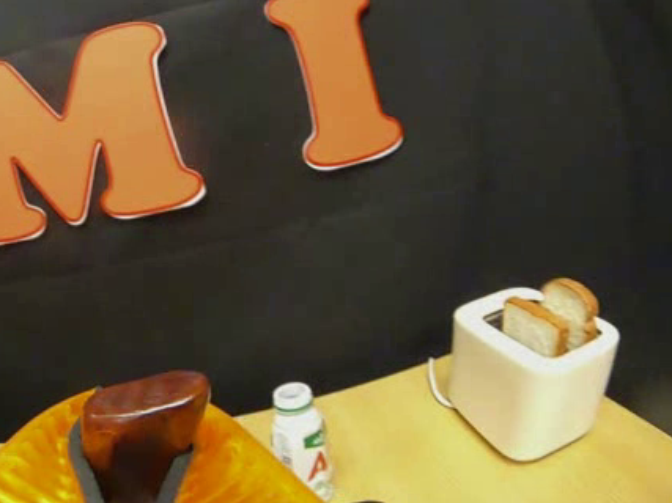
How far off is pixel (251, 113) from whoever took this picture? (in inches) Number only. 27.0
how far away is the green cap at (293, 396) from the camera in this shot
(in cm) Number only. 46.6
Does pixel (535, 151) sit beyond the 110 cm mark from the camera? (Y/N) N
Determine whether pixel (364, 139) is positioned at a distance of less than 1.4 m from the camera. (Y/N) Y
